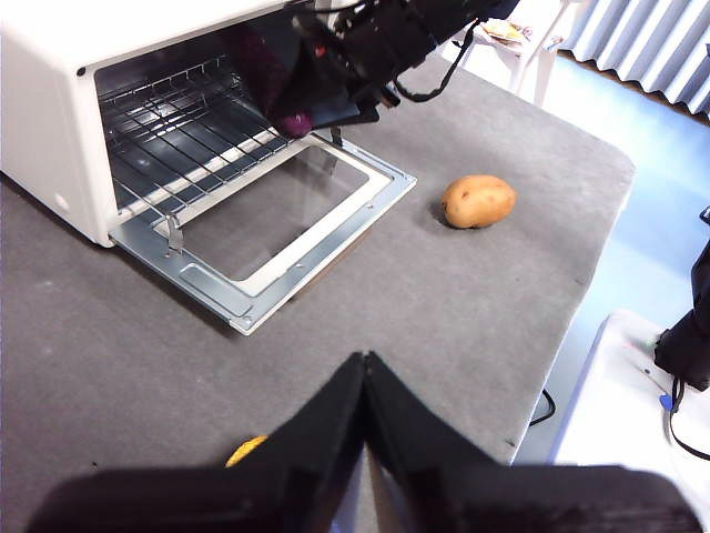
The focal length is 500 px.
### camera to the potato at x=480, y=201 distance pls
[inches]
Approximately 22.9 inches.

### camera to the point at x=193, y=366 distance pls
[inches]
Approximately 16.7 inches.

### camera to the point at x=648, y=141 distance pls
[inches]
Approximately 102.9 inches.

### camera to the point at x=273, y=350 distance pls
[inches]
Approximately 17.7 inches.

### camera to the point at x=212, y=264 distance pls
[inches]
Approximately 19.6 inches.

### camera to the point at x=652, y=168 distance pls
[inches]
Approximately 96.1 inches.

